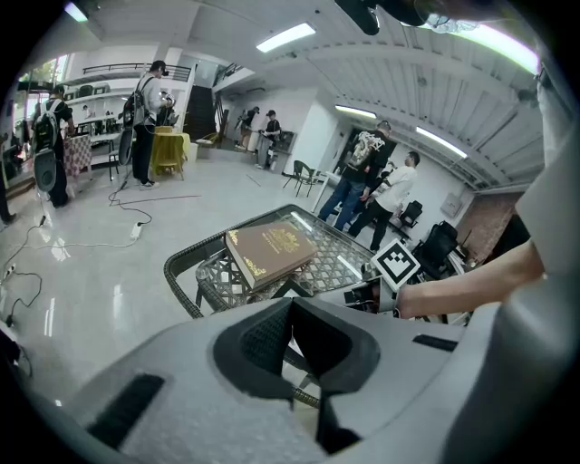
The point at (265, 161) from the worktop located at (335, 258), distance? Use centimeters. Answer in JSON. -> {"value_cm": 399.8}
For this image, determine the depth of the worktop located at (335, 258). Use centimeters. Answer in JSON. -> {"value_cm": 48.5}
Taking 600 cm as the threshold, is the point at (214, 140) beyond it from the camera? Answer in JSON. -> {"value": false}
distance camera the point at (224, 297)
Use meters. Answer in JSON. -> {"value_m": 0.243}
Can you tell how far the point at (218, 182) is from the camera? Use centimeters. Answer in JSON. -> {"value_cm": 214.5}
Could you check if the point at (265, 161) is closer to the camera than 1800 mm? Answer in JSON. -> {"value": false}
